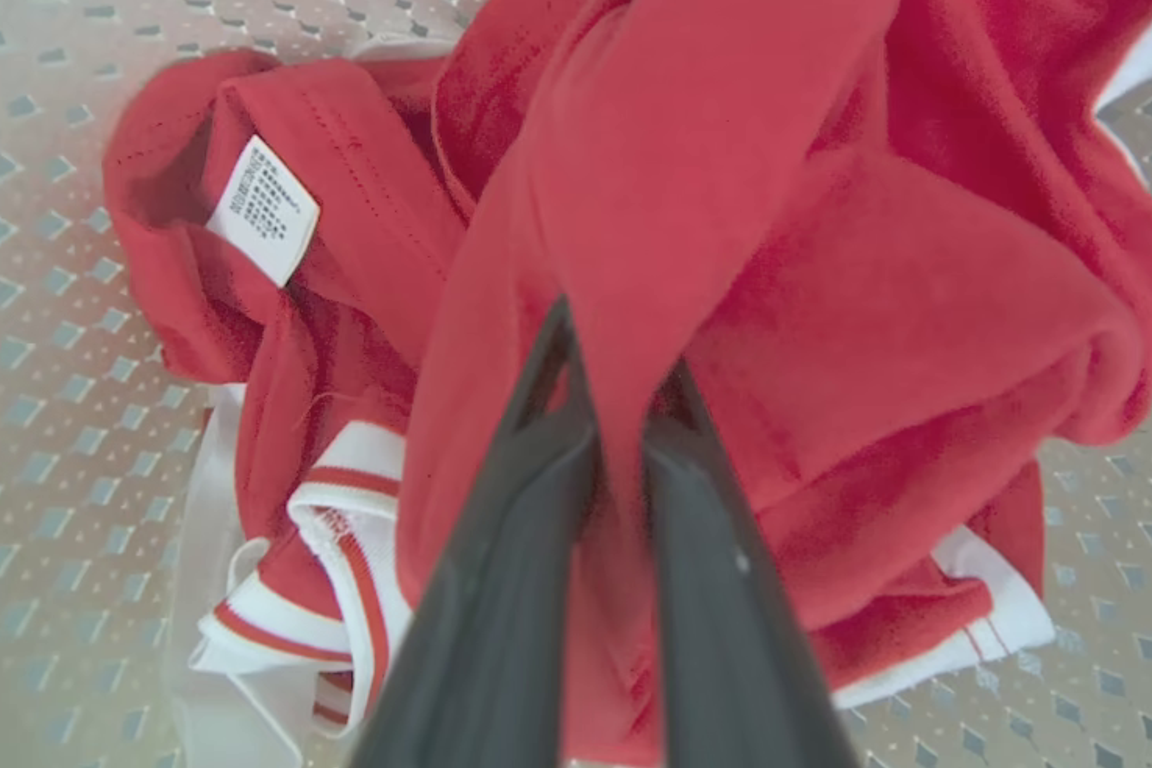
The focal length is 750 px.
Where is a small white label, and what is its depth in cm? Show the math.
Position in the image: (266, 208)
Endpoints: (229, 178), (308, 247)
Size in the image = √((308 - 229)² + (247 - 178)²) = 105 px
Physical size ≈ 2.6 cm
Distance = focal length × physical size / size in the image = 750 × 2.6 / 105 = 18.6 cm
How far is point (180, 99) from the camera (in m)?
0.18
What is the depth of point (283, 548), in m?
0.16
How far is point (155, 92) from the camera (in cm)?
17.6
